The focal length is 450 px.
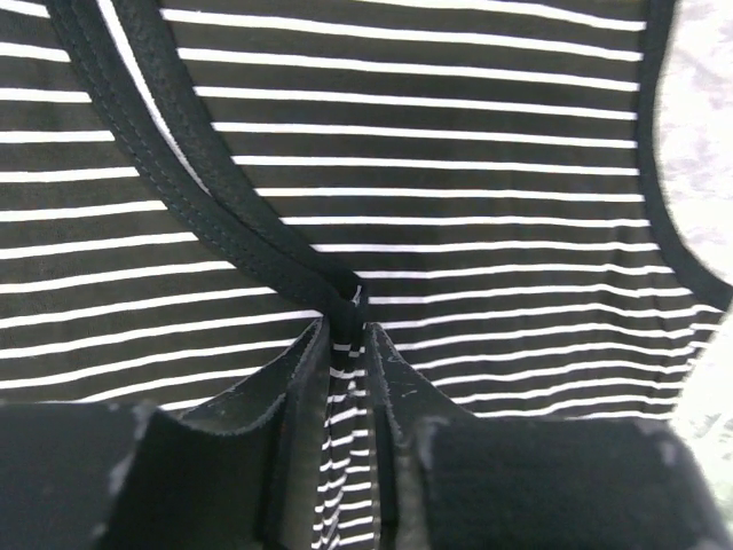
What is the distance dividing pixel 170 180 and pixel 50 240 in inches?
1.54

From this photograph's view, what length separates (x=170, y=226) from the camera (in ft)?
0.454

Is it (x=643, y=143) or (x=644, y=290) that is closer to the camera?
(x=643, y=143)

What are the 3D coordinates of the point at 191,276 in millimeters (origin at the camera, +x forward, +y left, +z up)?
(145, 56, 0)

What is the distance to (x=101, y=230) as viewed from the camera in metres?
0.134

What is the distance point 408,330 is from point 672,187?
122 millimetres

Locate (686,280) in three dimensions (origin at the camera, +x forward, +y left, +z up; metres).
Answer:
(0.196, -0.142, -0.001)

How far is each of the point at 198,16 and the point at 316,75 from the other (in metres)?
0.035

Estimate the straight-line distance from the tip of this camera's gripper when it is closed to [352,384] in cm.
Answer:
3.2

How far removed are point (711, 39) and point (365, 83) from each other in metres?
0.131

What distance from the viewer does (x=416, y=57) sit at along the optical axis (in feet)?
0.455

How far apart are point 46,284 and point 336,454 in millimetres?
120

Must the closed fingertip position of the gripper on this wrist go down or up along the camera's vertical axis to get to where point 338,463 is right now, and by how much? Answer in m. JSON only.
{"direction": "down", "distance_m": 0.059}

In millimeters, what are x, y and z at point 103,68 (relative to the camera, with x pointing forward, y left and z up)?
(120, 71, 57)

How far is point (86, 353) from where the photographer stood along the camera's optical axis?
0.144 m

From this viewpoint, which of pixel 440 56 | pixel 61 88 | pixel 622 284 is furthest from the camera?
pixel 622 284

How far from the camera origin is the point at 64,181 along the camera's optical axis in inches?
5.01

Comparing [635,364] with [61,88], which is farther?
[635,364]

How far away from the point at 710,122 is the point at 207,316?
0.665ft

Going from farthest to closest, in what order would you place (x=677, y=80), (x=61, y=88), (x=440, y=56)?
(x=677, y=80), (x=440, y=56), (x=61, y=88)

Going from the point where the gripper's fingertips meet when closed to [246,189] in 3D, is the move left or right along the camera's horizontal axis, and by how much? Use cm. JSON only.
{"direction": "left", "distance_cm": 3.1}

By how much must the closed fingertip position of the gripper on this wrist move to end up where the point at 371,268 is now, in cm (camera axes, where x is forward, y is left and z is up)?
(0.9, -0.8, 2.1)

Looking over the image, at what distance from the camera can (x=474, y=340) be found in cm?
17.9

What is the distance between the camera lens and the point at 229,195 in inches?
5.47

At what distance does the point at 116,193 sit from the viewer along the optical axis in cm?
13.2

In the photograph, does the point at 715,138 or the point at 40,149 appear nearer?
the point at 40,149

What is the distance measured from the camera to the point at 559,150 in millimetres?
161
